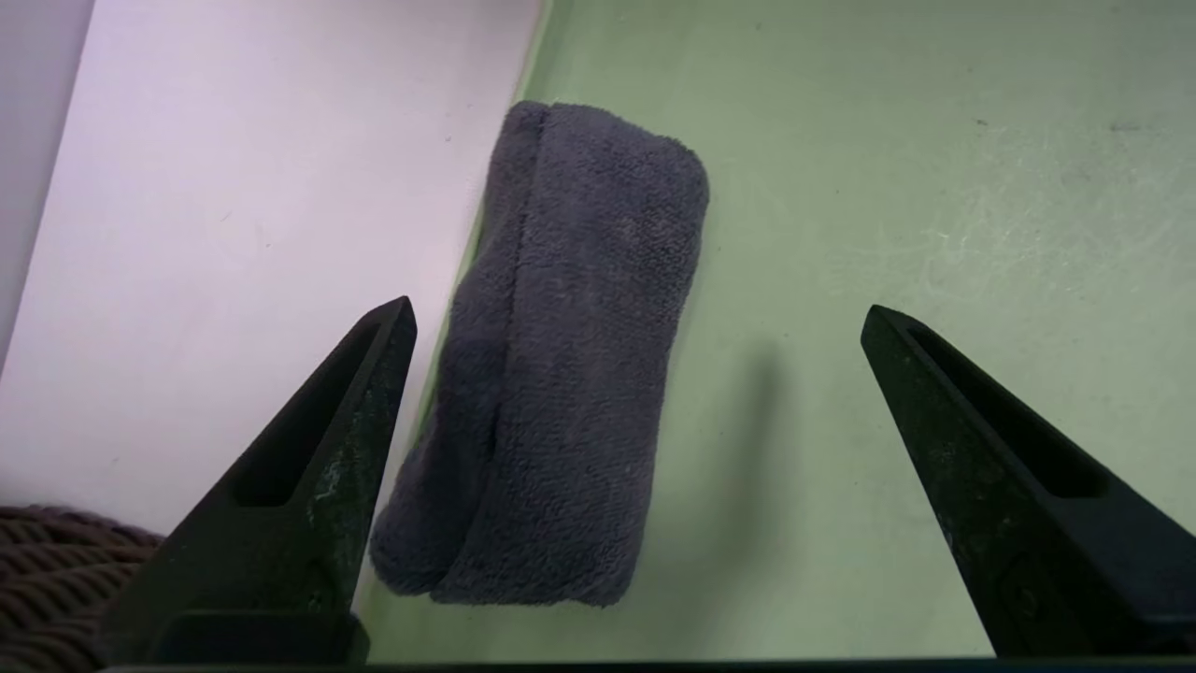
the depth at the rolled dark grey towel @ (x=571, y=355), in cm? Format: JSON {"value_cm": 13}
